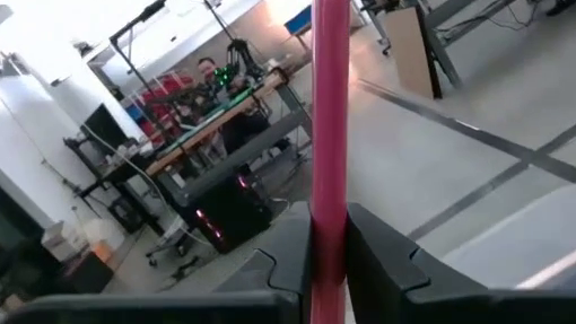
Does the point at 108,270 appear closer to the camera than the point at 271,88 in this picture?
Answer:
nope
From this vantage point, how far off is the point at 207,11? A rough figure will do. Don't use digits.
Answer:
four hundred thirty-four centimetres
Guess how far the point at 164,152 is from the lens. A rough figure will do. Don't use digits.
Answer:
three hundred centimetres
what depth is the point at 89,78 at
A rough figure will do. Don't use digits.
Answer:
four hundred seventy-five centimetres
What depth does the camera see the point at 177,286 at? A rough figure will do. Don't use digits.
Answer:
two hundred ninety-two centimetres
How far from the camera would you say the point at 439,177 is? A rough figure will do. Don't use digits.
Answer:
one hundred ninety-four centimetres
